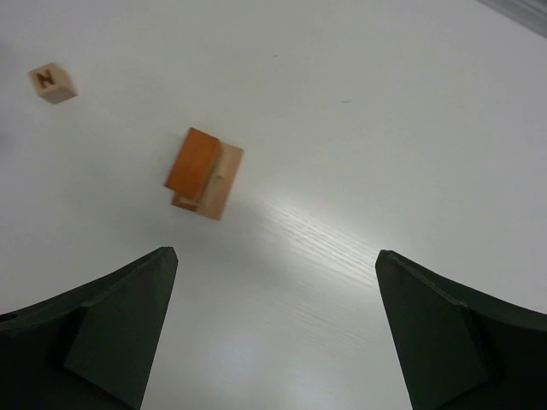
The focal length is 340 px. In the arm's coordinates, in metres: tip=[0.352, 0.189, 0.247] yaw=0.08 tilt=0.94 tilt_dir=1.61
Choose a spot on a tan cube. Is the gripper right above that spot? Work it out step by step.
Tan cube: at (52, 81)
Where the gripper would land: (263, 244)
Error right in the picture ≈ -0.237 m
Error up in the picture ≈ 0.184 m
Picture right, in the arm's axes = (cos(yaw), sin(yaw)) = (cos(0.08), sin(0.08)) = (0.997, 0.080)
Picture up, in the arm's axes = (-sin(yaw), cos(yaw)) = (-0.080, 0.997)
Move = error right × picture right + error up × picture up = -0.237 × (0.997, 0.080) + 0.184 × (-0.080, 0.997) = (-0.251, 0.164) m
New position = tip + move = (0.352, 0.189) + (-0.251, 0.164) = (0.101, 0.353) m
Length of the move = √((-0.251)² + 0.164²) = 0.300 m
Lined up (within 0.02 m)? 0.300 ≥ 0.02, so no
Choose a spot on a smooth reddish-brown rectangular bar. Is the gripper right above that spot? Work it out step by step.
Smooth reddish-brown rectangular bar: at (200, 151)
Where the gripper would land: (263, 244)
Error right in the picture ≈ -0.059 m
Error up in the picture ≈ 0.087 m
Picture right, in the arm's axes = (cos(yaw), sin(yaw)) = (cos(0.08), sin(0.08)) = (0.997, 0.080)
Picture up, in the arm's axes = (-sin(yaw), cos(yaw)) = (-0.080, 0.997)
Move = error right × picture right + error up × picture up = -0.059 × (0.997, 0.080) + 0.087 × (-0.080, 0.997) = (-0.066, 0.082) m
New position = tip + move = (0.352, 0.189) + (-0.066, 0.082) = (0.286, 0.271) m
Length of the move = √((-0.066)² + 0.082²) = 0.105 m
Lined up (within 0.02 m)? 0.105 ≥ 0.02, so no
